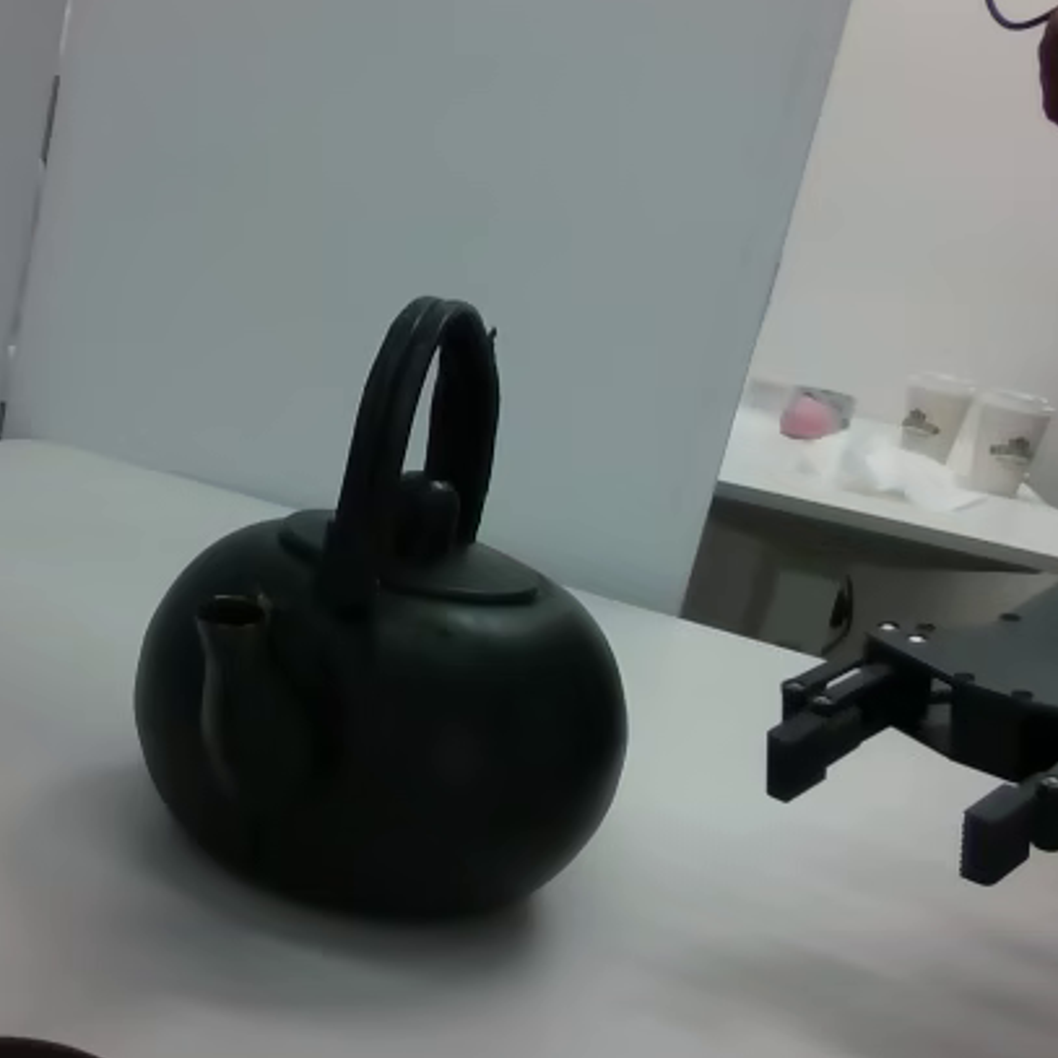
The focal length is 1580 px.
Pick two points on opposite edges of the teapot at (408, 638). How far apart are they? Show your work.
Real size ≈ 11.8 cm
Endpoints: (269, 520), (606, 805)
Apparent size = √((606 − 269)² + (805 − 520)²) = 441 px
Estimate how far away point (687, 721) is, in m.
0.635
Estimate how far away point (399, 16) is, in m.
0.820
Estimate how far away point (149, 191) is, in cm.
88.1
